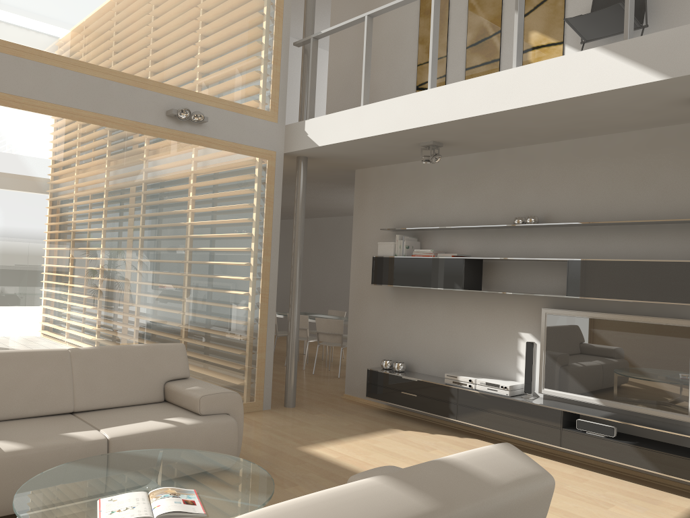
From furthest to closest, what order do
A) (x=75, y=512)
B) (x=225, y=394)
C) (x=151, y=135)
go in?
(x=151, y=135) → (x=225, y=394) → (x=75, y=512)

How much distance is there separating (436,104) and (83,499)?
371cm

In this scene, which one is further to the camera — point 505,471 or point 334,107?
point 334,107

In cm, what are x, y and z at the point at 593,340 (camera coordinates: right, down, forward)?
(201, 65, 482)

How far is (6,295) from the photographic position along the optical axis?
458 cm

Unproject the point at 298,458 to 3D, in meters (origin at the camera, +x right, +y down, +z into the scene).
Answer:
(-0.37, 1.55, 4.66)

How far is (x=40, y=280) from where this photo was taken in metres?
4.74

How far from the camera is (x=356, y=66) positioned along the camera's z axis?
23.6 feet

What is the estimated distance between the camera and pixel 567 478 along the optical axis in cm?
449

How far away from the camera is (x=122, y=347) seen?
4400 millimetres

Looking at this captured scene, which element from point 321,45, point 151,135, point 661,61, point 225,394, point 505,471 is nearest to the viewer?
point 505,471

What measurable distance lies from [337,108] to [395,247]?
220 cm

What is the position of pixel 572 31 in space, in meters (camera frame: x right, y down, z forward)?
(1.97, -1.97, 5.19)

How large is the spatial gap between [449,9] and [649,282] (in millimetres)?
3518

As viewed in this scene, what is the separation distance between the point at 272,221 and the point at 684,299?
382 centimetres

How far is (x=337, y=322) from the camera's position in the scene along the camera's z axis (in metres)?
8.41

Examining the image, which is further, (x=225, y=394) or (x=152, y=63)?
(x=152, y=63)

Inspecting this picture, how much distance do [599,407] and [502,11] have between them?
12.2 feet

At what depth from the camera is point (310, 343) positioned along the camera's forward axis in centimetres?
1228

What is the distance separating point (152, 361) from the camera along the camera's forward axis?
4482 mm

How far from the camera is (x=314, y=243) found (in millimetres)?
13563

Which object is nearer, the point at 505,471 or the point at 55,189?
the point at 505,471

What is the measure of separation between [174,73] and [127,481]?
150 inches
